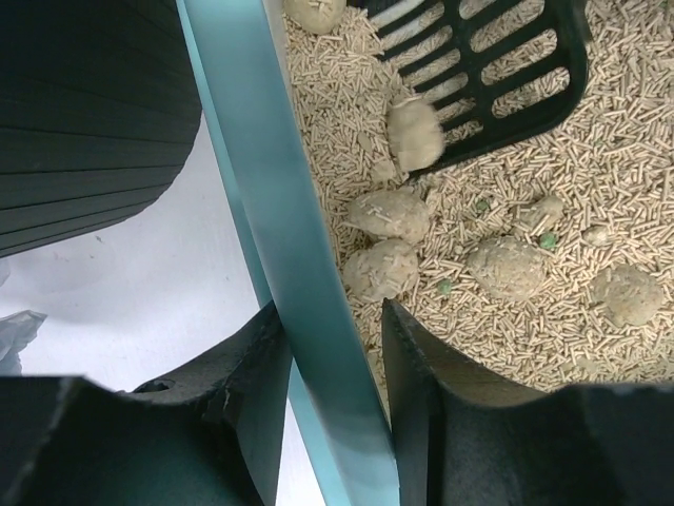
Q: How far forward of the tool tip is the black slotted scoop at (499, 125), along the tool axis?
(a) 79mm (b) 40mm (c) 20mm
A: (a)
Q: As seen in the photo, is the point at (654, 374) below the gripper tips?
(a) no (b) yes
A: (b)
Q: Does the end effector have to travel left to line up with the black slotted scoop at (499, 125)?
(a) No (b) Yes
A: (a)
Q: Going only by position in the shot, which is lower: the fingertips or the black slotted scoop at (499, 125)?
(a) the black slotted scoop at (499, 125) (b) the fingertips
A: (b)
